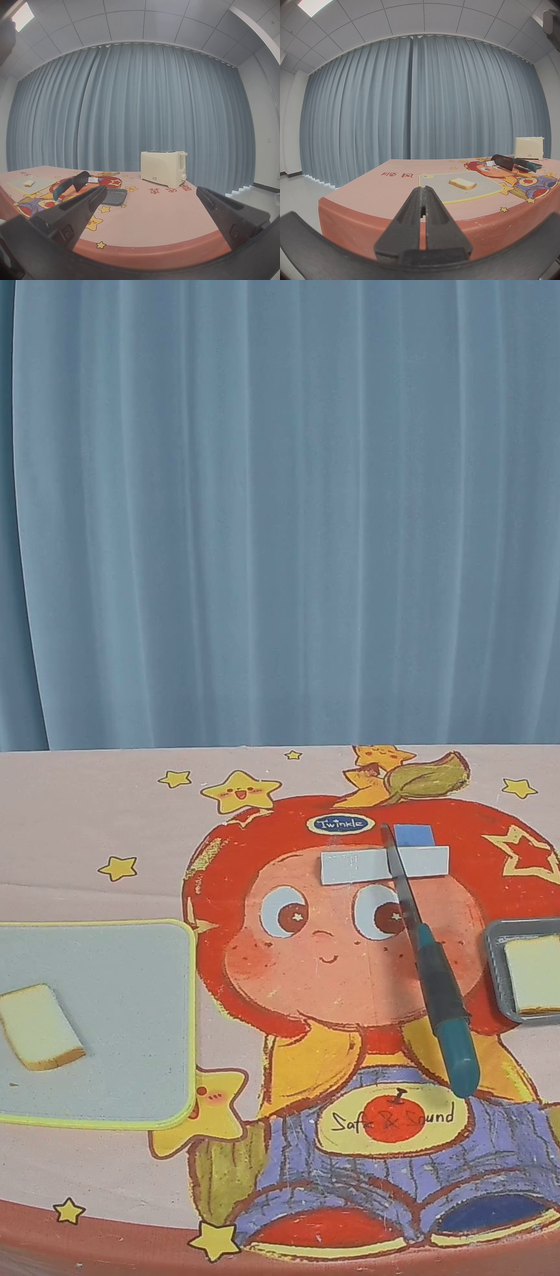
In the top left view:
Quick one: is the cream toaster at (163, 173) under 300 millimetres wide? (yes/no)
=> Yes.
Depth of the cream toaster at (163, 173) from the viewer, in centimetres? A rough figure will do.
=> 42
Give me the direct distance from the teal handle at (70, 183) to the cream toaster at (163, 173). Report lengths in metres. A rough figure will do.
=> 0.39
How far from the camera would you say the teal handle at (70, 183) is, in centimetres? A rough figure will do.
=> 27
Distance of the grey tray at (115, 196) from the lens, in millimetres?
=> 303
